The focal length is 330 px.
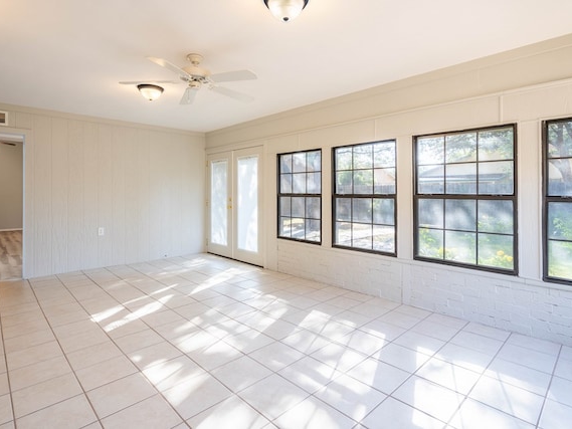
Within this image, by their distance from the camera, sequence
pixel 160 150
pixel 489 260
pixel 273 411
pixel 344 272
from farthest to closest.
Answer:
pixel 160 150 → pixel 344 272 → pixel 489 260 → pixel 273 411

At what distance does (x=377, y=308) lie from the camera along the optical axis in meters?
3.74

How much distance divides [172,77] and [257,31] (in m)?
1.44

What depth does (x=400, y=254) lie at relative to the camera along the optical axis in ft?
12.9

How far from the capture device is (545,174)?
9.73ft

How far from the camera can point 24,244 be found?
4869mm

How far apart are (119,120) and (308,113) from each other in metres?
3.38

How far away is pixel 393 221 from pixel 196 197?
436 cm

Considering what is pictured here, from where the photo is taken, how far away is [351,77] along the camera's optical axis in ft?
12.3

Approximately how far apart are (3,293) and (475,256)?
575 centimetres

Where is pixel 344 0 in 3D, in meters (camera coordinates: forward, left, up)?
(2.28, -0.41, 1.49)

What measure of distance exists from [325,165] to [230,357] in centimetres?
298

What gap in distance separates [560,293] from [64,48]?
4963 mm

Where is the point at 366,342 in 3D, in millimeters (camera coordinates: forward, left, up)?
(2912, -714, -1136)

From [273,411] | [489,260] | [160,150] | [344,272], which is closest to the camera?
[273,411]

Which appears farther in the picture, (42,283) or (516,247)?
(42,283)

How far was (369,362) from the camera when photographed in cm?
257

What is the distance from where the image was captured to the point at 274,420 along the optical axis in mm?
1902

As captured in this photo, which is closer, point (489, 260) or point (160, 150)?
point (489, 260)

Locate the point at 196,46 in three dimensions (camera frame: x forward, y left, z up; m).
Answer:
(2.90, 0.80, 1.50)

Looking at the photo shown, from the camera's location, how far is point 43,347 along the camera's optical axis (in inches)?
108

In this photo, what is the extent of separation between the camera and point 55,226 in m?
5.16

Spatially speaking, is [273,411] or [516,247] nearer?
[273,411]
